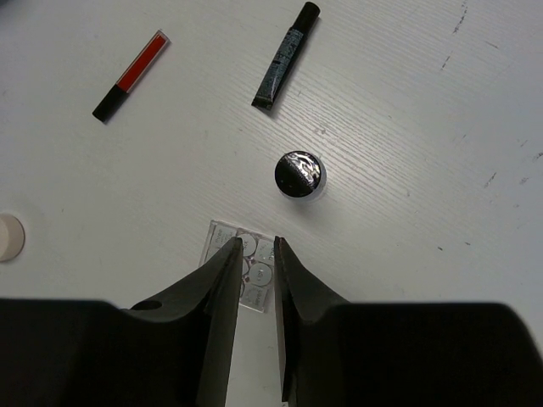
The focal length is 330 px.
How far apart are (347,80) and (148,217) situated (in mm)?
224

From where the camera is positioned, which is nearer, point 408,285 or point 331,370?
point 331,370

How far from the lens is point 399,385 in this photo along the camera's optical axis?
0.097 feet

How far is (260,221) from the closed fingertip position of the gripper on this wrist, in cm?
15.3

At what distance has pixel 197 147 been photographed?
0.31 metres

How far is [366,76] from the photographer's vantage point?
28.7cm

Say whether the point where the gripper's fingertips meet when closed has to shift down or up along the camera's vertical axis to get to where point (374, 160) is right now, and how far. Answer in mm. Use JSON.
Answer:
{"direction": "up", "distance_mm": 58}

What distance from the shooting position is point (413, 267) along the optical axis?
0.916 ft

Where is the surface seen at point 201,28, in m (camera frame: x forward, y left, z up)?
(0.313, 0.067, 0.171)

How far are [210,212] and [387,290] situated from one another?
0.17 m

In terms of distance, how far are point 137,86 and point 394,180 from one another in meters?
0.26

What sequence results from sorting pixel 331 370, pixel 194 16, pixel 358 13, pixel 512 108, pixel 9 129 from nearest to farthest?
pixel 331 370, pixel 512 108, pixel 358 13, pixel 194 16, pixel 9 129

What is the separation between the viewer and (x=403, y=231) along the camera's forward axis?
0.922 ft

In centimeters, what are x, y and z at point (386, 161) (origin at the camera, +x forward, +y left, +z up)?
(28.4, -9.8, 4.0)

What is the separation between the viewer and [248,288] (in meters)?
0.29

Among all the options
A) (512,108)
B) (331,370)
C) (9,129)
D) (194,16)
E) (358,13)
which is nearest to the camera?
(331,370)

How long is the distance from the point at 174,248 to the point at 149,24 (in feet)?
0.72

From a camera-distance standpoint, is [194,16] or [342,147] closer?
[342,147]

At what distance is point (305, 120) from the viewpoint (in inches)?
11.66

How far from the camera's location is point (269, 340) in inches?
11.83

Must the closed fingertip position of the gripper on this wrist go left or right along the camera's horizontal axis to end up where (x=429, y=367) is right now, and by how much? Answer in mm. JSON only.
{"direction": "right", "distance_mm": 21}

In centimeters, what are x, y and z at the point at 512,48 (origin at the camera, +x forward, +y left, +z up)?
(26.7, -19.5, 13.0)

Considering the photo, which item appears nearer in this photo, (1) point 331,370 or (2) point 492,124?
(1) point 331,370

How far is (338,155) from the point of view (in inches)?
11.45

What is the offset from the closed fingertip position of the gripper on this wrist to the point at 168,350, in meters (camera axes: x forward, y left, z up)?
(-0.099, 0.010, -0.005)

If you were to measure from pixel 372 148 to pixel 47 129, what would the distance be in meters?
0.33

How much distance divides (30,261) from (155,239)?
0.478ft
